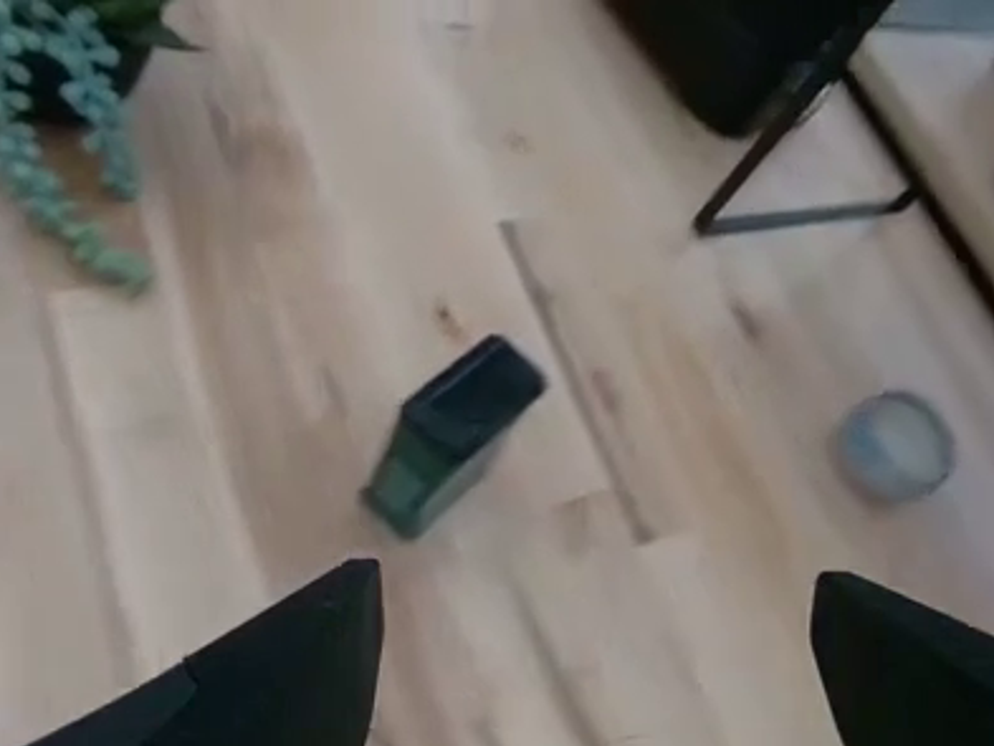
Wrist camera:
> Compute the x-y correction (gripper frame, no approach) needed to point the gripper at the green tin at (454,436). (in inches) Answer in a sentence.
To center the green tin at (454,436) on the tool axis, the gripper moves 1.4 in to the left and 1.5 in down.
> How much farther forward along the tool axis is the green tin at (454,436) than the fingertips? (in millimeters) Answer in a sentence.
The fingertips would come level with the green tin at (454,436) after a forward move of 178 mm.
